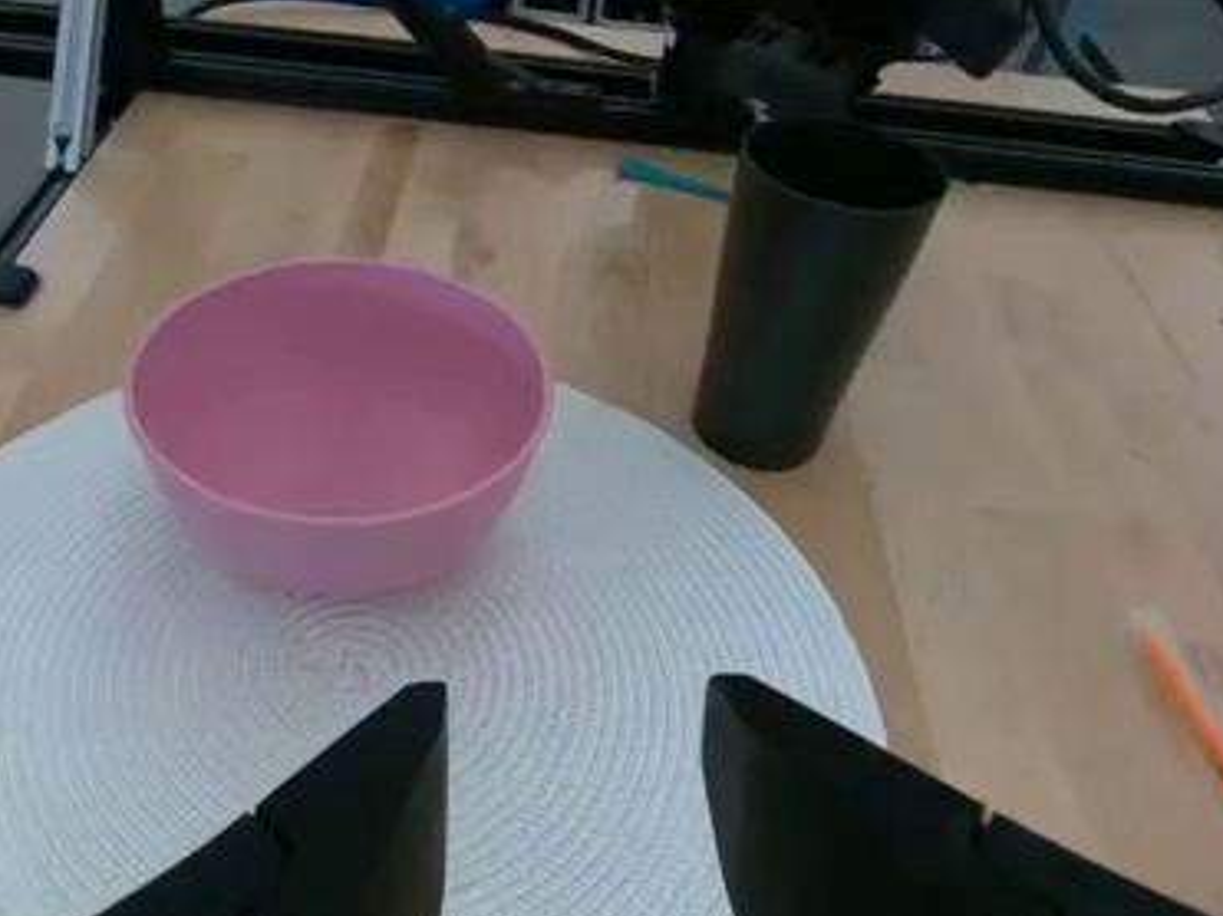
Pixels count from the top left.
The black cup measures 2.7 inches across.
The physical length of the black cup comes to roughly 5.6 inches.
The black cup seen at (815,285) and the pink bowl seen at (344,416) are 7.6 inches apart.
